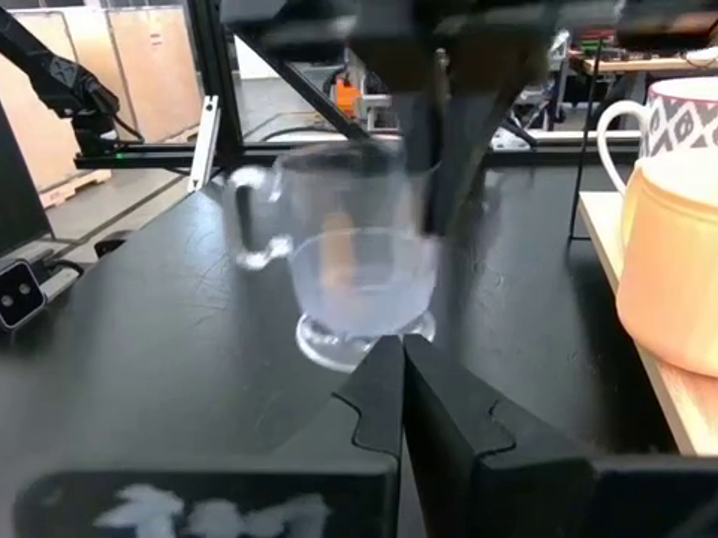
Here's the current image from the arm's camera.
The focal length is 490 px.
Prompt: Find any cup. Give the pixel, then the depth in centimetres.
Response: (350, 262), 20.2 cm

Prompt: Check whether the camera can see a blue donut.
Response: No.

